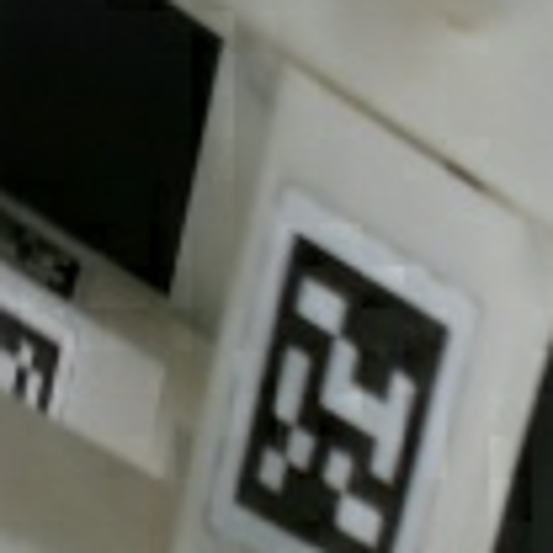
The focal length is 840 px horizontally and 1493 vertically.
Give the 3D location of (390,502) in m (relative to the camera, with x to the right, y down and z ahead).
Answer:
(0.013, 0.015, 0.100)

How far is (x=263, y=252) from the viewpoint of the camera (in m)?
0.10

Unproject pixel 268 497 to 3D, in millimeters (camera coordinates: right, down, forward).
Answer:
(-1, 14, 97)

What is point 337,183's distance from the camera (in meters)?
0.10

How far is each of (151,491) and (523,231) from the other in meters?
0.05

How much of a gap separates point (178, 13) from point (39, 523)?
103mm

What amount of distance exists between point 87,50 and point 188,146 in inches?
1.01

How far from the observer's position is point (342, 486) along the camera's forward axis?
9.8 centimetres

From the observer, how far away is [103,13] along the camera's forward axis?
0.19 metres

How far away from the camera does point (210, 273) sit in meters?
0.18

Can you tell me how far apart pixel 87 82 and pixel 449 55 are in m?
0.11

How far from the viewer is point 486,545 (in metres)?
0.11

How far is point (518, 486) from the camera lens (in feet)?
0.68

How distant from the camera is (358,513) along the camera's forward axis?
9.9cm

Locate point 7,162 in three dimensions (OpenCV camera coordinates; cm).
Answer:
(-6.1, -1.5, 18.7)

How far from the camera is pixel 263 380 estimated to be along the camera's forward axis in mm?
96

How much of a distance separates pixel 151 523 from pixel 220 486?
0.056ft

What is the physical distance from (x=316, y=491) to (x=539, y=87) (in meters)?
0.04
